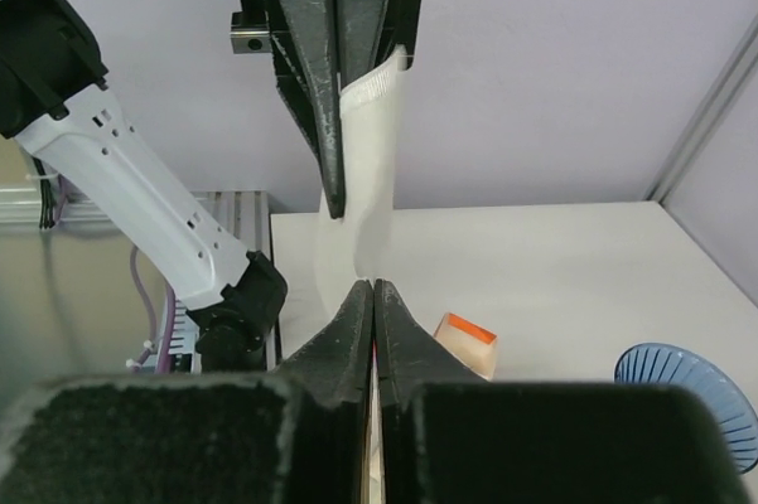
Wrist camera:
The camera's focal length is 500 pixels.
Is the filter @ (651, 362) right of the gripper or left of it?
right

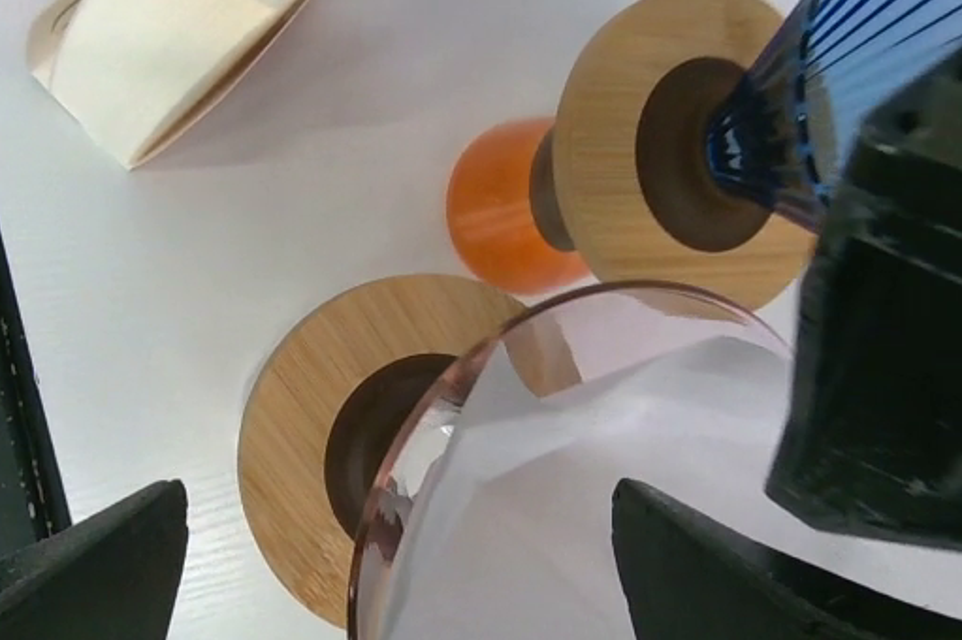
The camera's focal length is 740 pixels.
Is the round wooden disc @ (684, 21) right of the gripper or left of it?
right

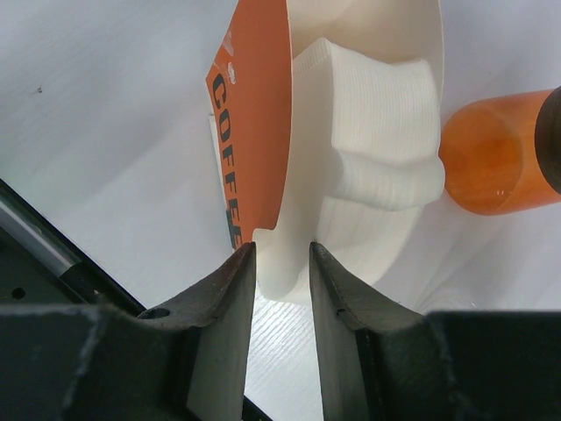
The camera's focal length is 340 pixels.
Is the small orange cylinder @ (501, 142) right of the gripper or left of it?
right

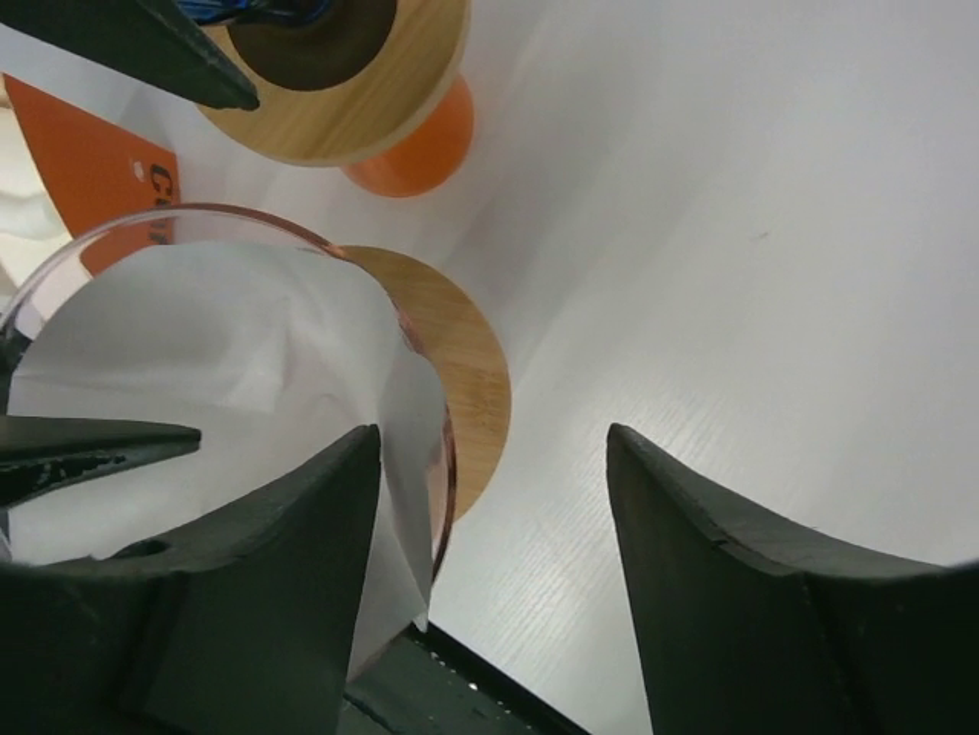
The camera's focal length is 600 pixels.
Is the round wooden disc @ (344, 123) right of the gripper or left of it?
left

